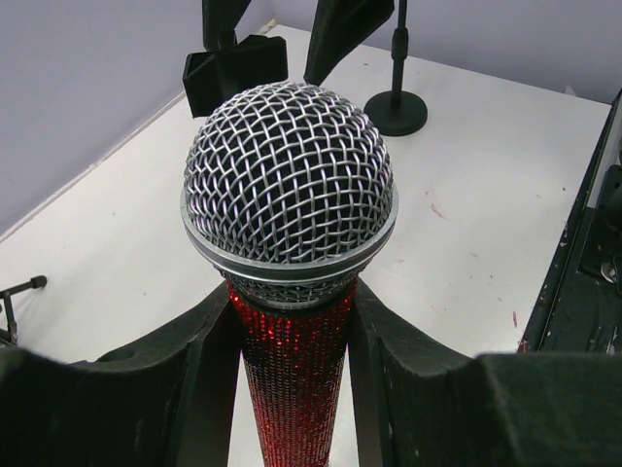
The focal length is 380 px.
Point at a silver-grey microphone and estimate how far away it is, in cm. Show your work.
Position in the image: (290, 194)
Opposite edges: (214, 111), (362, 267)
Size in pixels = sqrt((362 - 214)^2 + (267 - 111)^2) = 215 px
Real size ≈ 4.8 cm
Distance = focal length * real size / size in pixels = 380 * 4.8 / 215 = 8.5 cm
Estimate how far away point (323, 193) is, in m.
0.08
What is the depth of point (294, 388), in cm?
12.6
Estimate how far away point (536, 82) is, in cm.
71.1
